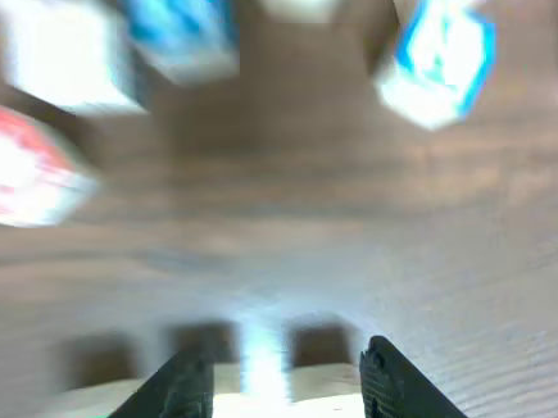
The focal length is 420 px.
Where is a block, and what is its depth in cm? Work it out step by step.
Pixel: (436, 72)
Edge pixels: (398, 43), (481, 88)
Apparent span = sqrt((481 - 398)**2 + (88 - 43)**2) = 94 px
Physical span ~ 3.6 cm
Depth = focal length * physical span / apparent span = 420 * 3.6 / 94 = 16.1 cm
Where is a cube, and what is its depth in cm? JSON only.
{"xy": [3, 166], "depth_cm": 14.1}
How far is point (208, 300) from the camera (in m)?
0.179
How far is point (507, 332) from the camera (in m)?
0.192
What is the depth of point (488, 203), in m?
0.191
